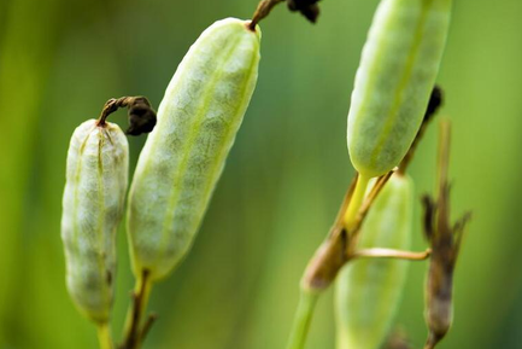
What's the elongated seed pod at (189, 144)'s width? The elongated seed pod at (189, 144): about 1.4 cm.
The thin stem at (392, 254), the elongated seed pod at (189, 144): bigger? the elongated seed pod
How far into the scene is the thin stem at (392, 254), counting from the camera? It's roughly 28.6 cm from the lens.
